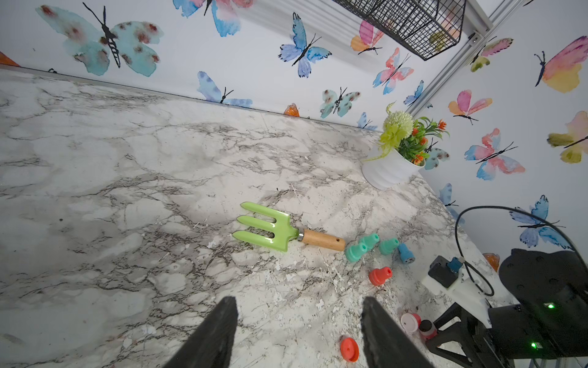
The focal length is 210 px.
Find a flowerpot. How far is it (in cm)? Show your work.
Position in the image: (389, 170)
Edge pixels: (365, 178), (409, 161)
Apparent span = sqrt((409 - 365)^2 + (178 - 161)^2) = 47 px
Real span: about 11.5 cm
Distance = focal length * real span / apparent span = 210 * 11.5 / 47 = 51.4 cm
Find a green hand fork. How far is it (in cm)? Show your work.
Position in the image: (284, 231)
Edge pixels: (237, 218), (344, 248)
Apparent span = sqrt((344 - 237)^2 + (248 - 218)^2) = 111 px
Real span: about 19.0 cm
Distance = focal length * real span / apparent span = 210 * 19.0 / 111 = 35.9 cm
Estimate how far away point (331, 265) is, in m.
0.362
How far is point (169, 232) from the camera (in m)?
0.274
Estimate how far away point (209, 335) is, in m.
0.070
